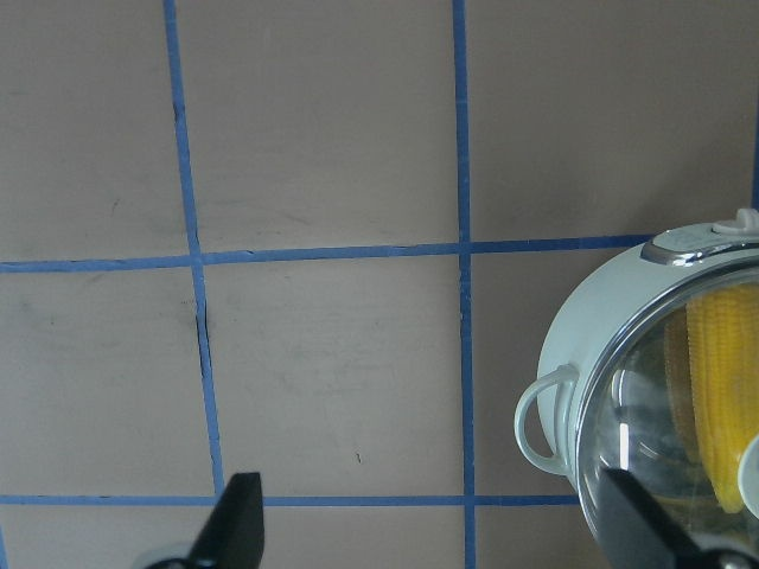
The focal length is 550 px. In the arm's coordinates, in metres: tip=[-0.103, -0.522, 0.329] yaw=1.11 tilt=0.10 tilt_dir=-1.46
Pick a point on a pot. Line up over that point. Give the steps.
Pot: at (594, 344)
Going straight down, the gripper lands at: (428, 292)
Offset right in the picture: about 0.112 m
Offset up in the picture: about -0.015 m
Picture right, in the arm's axes = (cos(yaw), sin(yaw)) = (cos(1.11), sin(1.11)) = (0.445, 0.896)
Picture up, in the arm's axes = (-sin(yaw), cos(yaw)) = (-0.896, 0.445)
Move = offset right * picture right + offset up * picture up = 0.112 * (0.445, 0.896) + (-0.015) * (-0.896, 0.445) = (0.063, 0.094) m
Goal = tip + move = (-0.103, -0.522) + (0.063, 0.094) = (-0.040, -0.428) m
Length of the move = sqrt(0.063^2 + 0.094^2) = 0.113 m
Lined up before the move (within 0.02 m)? 0.113 >= 0.02, so no
